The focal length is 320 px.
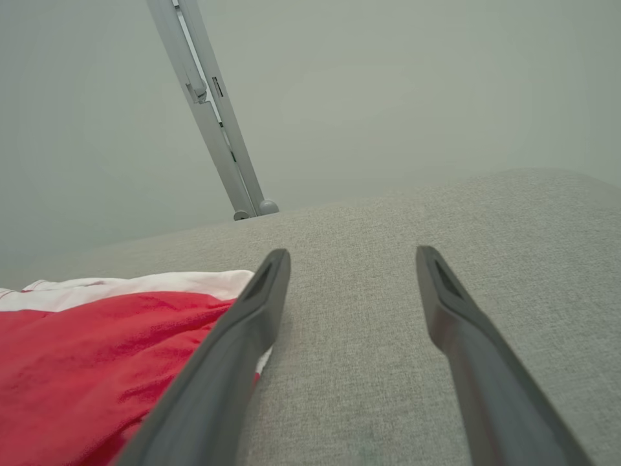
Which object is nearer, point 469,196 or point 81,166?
point 469,196

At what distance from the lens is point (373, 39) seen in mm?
546

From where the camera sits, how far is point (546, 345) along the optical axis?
0.538 feet

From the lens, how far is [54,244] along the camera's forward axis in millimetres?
786

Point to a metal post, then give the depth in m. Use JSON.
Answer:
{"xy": [207, 112], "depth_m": 0.624}

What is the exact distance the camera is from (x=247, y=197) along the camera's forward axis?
716mm

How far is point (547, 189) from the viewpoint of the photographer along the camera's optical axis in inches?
11.99

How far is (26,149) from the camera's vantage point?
0.669 meters

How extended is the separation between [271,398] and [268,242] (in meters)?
0.170

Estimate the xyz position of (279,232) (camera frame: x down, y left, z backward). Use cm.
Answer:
(-0.1, 3.1, -34.1)

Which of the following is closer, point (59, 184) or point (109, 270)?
point (109, 270)

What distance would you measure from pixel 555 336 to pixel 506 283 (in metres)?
0.048

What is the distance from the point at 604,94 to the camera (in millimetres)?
559

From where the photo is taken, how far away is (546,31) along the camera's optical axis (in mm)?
515

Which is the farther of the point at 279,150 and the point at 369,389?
the point at 279,150

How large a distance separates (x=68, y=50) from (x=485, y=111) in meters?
0.764

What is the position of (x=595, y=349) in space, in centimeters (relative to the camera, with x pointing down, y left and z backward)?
(6.3, -15.4, -15.5)

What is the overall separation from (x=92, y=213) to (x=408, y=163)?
0.698 metres
